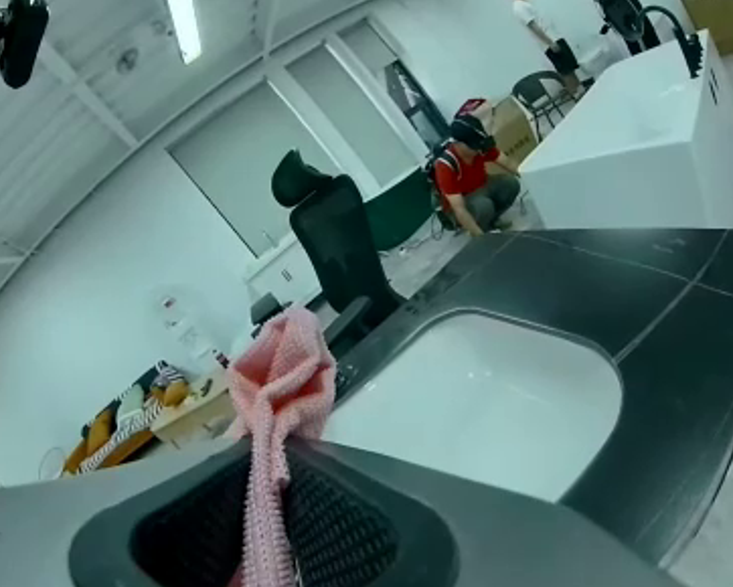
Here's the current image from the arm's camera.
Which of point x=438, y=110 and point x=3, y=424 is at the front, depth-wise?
That's point x=3, y=424.
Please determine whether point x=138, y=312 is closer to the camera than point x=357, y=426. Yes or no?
no
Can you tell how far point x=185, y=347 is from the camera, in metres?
Approximately 2.97 metres.
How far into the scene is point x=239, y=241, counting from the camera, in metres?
About 3.27 metres.
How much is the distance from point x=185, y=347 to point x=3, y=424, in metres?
Roughly 2.97 metres.
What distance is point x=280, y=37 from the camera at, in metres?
About 3.11 metres from the camera.
